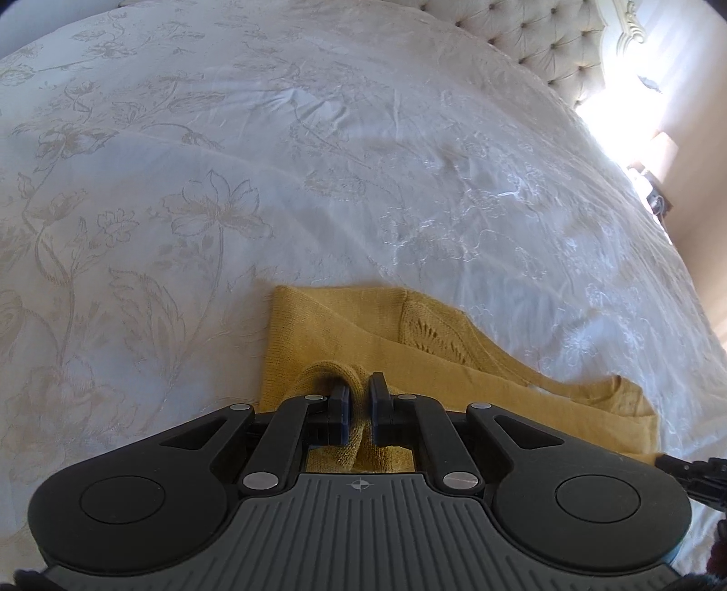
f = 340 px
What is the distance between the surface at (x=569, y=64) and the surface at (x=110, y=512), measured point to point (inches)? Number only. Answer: 68.6
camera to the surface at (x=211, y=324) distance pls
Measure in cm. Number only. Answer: 16.7
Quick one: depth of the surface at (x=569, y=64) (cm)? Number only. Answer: 99.1
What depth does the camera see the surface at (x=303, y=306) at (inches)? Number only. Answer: 7.3
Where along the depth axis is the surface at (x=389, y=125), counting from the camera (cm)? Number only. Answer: 38.4
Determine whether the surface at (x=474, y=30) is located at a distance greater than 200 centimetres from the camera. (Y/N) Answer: N
